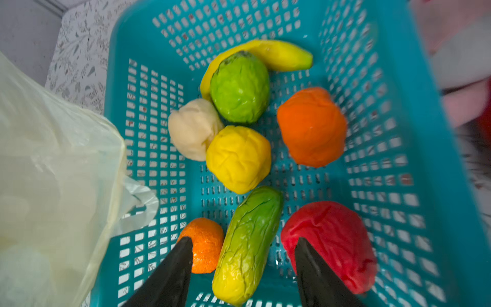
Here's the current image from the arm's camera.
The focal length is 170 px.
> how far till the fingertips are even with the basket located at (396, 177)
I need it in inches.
About 0.9 in
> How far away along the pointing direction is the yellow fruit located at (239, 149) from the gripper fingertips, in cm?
About 8.8 cm
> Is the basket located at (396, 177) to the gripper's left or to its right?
Right
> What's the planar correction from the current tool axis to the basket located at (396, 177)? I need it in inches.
3.7 in to the right and 1.0 in up
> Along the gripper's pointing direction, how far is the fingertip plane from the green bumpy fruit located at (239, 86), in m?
About 0.120 m
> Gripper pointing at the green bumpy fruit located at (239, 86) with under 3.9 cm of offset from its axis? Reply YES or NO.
NO
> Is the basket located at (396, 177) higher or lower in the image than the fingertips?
Higher
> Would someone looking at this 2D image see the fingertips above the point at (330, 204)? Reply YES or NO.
NO
